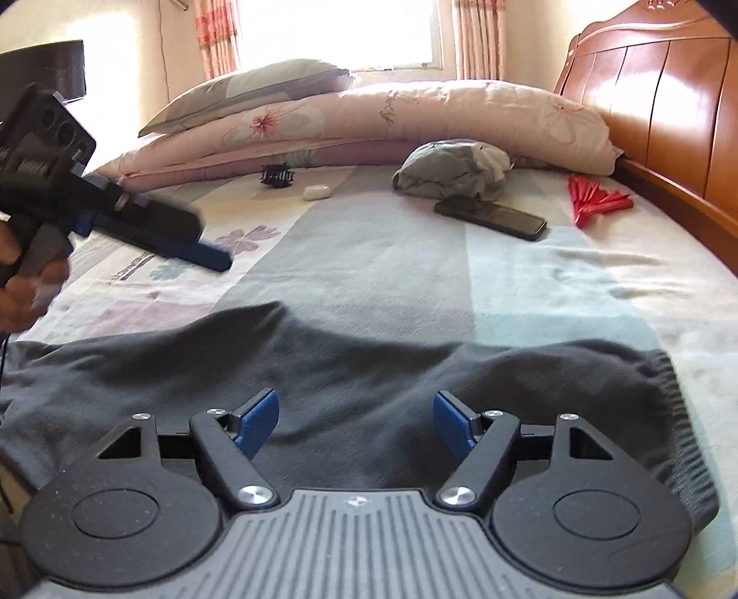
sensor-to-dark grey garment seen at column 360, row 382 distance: 0.21 m.
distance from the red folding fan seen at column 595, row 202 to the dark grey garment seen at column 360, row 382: 0.54 m.
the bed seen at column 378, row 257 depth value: 0.37 m.
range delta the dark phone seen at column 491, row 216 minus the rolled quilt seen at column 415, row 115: -0.24 m.
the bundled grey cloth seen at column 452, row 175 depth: 0.51 m.
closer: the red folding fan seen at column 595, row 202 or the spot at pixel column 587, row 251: The spot at pixel column 587, row 251.
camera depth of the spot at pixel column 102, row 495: 0.04 m.
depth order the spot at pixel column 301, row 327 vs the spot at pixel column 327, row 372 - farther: The spot at pixel column 301, row 327.
